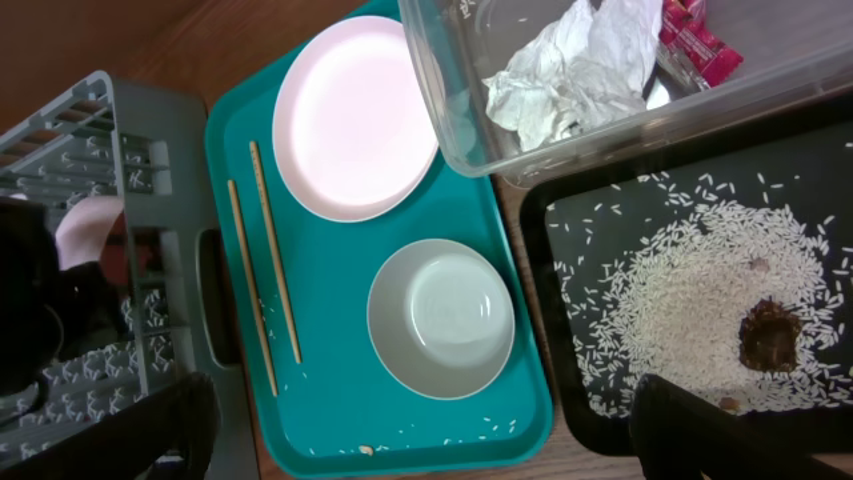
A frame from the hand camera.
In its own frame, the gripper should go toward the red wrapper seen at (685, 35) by 15.9 centimetres right and 7.5 centimetres up.
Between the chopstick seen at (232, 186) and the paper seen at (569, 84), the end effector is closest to the paper.
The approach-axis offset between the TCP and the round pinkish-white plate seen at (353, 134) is 33.9 centimetres.
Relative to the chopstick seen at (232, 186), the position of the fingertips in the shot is lower.
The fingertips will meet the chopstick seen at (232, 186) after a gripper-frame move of 21.4 centimetres left, 7.5 centimetres down and 38.7 centimetres forward.
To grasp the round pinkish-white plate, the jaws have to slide left.
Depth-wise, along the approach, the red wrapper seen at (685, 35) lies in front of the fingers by 21.8 centimetres.
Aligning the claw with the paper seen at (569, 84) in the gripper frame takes 9.2 centimetres right and 4.6 centimetres up.
